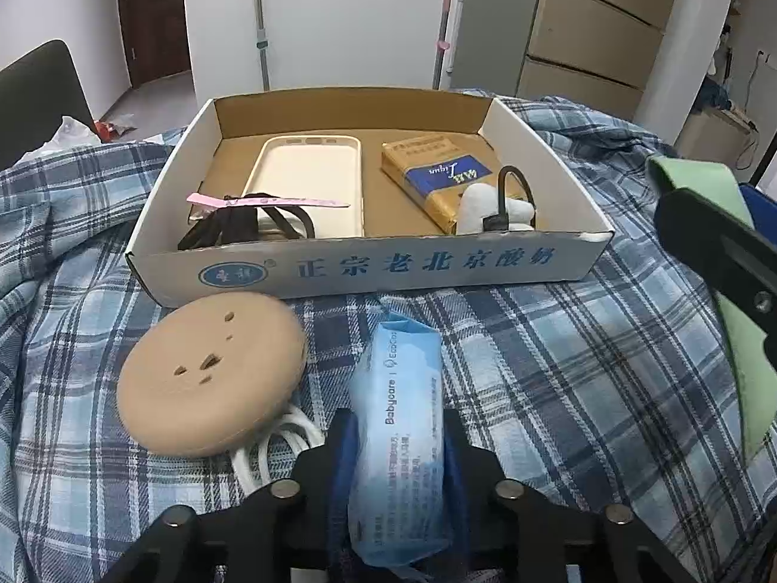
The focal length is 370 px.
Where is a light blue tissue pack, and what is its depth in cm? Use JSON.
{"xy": [395, 505], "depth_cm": 8.5}
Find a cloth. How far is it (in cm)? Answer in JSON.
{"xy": [600, 391], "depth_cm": 15.5}
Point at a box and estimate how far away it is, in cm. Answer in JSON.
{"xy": [401, 251], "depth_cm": 15.0}
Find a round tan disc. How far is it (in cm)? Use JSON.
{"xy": [216, 370], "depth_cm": 11.5}
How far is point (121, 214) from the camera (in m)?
0.173
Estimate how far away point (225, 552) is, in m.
0.061
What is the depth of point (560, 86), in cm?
81.1
